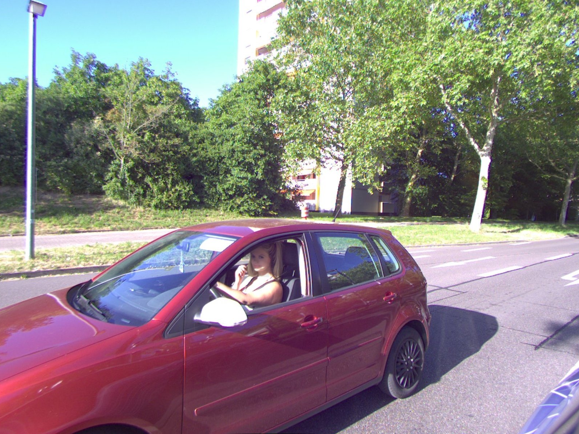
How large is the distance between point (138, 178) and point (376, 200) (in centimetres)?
3647

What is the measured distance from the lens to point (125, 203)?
18599mm

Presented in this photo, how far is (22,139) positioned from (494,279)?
2165 centimetres

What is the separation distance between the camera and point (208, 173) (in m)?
22.2

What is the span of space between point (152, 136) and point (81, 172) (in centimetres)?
433

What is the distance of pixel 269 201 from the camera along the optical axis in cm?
2264

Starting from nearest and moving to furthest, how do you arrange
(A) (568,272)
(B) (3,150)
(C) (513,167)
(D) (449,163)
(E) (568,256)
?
1. (A) (568,272)
2. (E) (568,256)
3. (B) (3,150)
4. (D) (449,163)
5. (C) (513,167)

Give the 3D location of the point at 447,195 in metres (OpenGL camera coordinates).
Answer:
(17.14, 2.33, -39.98)

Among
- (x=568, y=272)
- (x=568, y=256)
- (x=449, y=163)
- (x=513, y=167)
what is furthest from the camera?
(x=513, y=167)

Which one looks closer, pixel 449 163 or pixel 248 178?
pixel 248 178

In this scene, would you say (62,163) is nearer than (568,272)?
No

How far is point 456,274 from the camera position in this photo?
30.6 feet

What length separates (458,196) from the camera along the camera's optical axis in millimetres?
39319

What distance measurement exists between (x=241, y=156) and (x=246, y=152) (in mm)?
510

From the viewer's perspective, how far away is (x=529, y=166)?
48.8 m

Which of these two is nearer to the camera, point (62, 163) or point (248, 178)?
point (62, 163)

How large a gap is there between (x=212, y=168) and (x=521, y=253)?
1639 centimetres

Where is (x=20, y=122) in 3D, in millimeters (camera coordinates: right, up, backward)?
(-13803, 4675, -17756)

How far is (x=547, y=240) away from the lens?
21.2 m

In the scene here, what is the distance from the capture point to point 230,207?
22.1 m

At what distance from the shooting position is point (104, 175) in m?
19.1

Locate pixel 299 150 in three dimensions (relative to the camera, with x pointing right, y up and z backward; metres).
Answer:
(0.56, 3.80, -21.23)

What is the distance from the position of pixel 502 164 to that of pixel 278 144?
1158 inches
